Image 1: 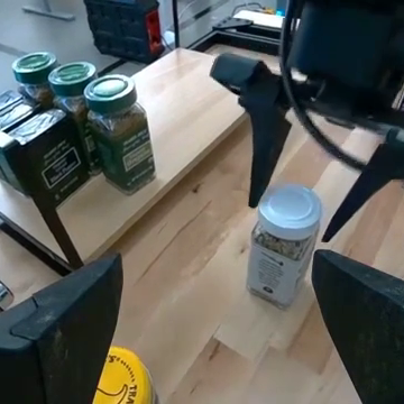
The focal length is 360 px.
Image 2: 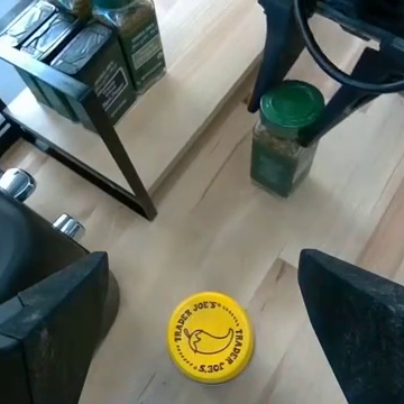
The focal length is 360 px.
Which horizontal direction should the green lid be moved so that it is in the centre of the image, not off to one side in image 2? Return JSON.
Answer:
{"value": "left"}
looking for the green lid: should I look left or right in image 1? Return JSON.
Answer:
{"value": "left"}
